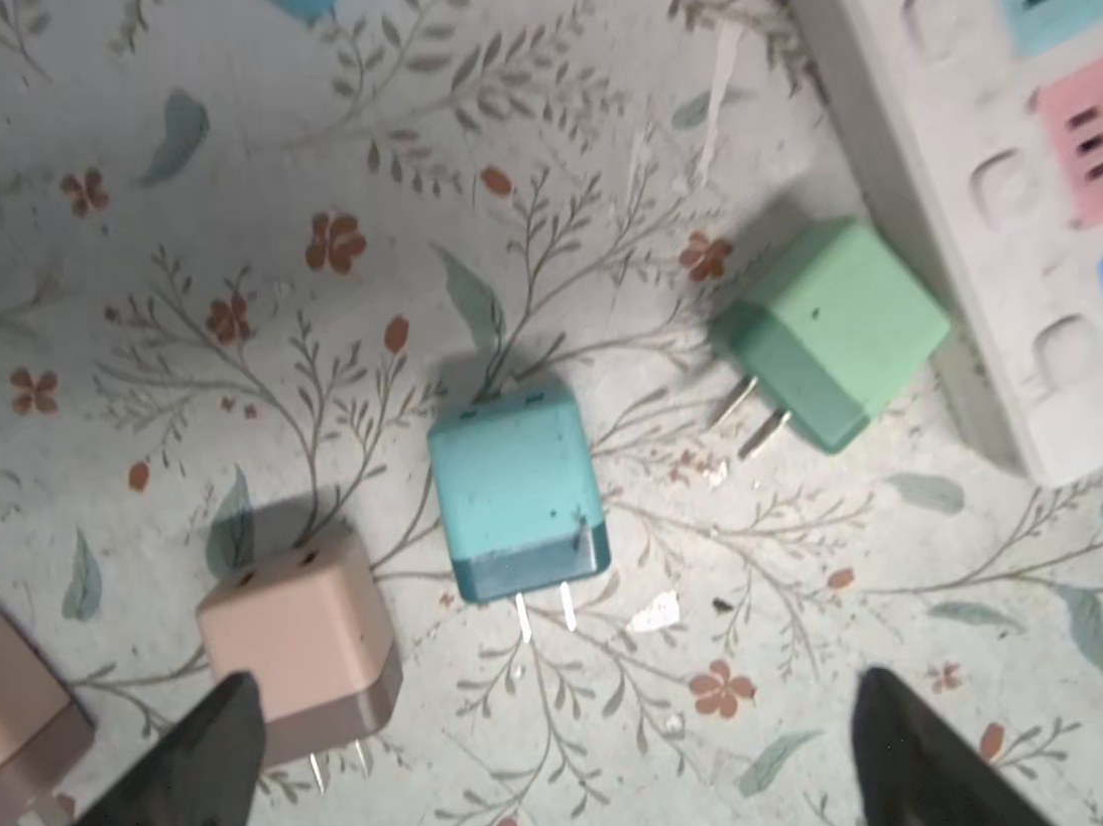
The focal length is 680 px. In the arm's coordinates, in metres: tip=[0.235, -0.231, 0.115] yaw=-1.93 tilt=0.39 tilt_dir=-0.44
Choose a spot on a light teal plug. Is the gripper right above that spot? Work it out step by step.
Light teal plug: pixel (512, 486)
Spot straight below the gripper: (539, 512)
Error right in the picture ~ -0.007 m
Error up in the picture ~ 0.006 m
Picture right, in the arm's axes = (cos(yaw), sin(yaw)) = (cos(-1.93), sin(-1.93)) = (-0.352, -0.936)
Picture up, in the arm's axes = (-sin(yaw), cos(yaw)) = (0.936, -0.352)
Move = error right * picture right + error up * picture up = -0.007 * (-0.352, -0.936) + 0.006 * (0.936, -0.352) = (0.008, 0.004) m
New position = tip + move = (0.235, -0.231) + (0.008, 0.004) = (0.243, -0.227) m
Length of the move = sqrt(0.008**2 + 0.004**2) = 0.009 m
Lined up (within 0.02 m)? 0.009 < 0.02, so yes
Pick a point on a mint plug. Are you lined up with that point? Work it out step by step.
Mint plug: pixel (830, 328)
Spot straight below the gripper: (539, 512)
Error right in the picture ~ 0.073 m
Error up in the picture ~ 0.044 m
Picture right, in the arm's axes = (cos(yaw), sin(yaw)) = (cos(-1.93), sin(-1.93)) = (-0.352, -0.936)
Picture up, in the arm's axes = (-sin(yaw), cos(yaw)) = (0.936, -0.352)
Move = error right * picture right + error up * picture up = 0.073 * (-0.352, -0.936) + 0.044 * (0.936, -0.352) = (0.015, -0.084) m
New position = tip + move = (0.235, -0.231) + (0.015, -0.084) = (0.250, -0.315) m
Length of the move = sqrt(0.015**2 + (-0.084)**2) = 0.085 m
Lined up (within 0.02 m)? 0.085 >= 0.02, so no
